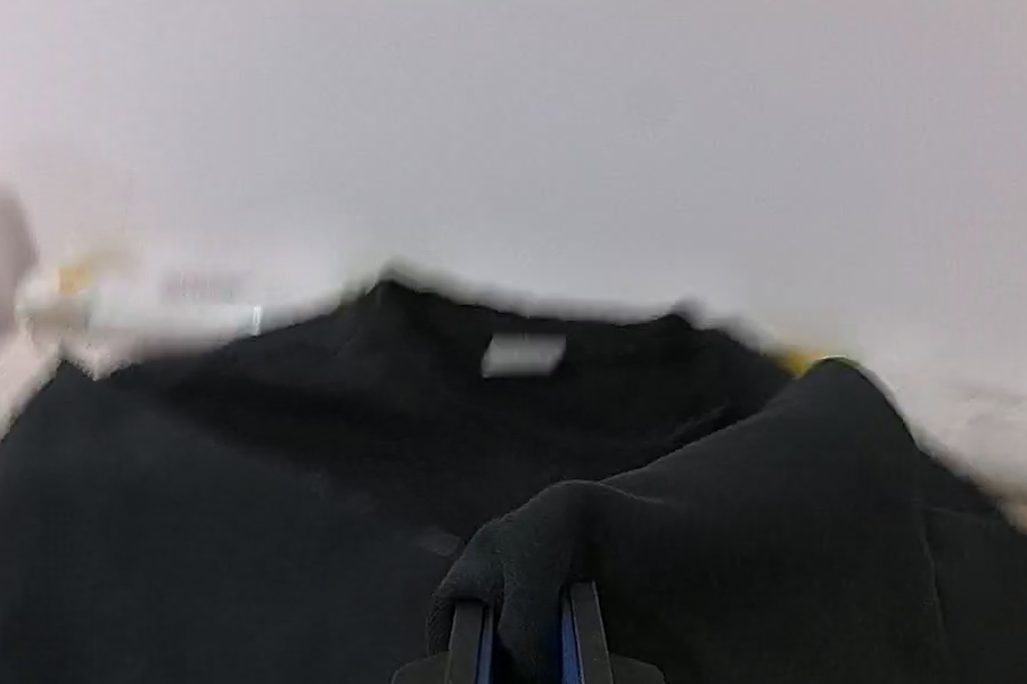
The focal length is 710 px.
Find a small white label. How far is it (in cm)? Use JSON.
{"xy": [514, 355], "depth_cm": 34.7}
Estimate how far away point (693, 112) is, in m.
0.322
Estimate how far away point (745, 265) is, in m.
0.354
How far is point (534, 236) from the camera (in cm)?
37.4
